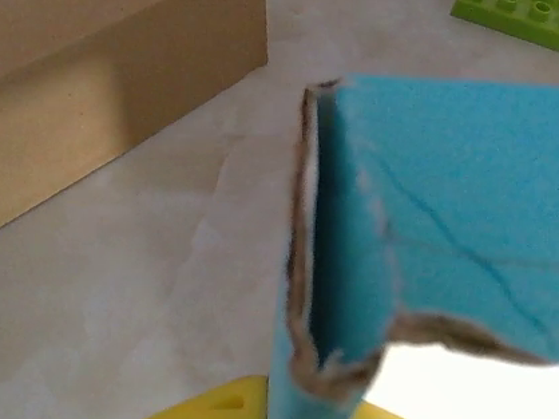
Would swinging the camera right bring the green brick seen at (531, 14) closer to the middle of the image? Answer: Yes.
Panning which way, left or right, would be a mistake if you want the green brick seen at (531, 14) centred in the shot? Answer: Left.
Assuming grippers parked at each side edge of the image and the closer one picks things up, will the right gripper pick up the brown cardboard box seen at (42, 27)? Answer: No.
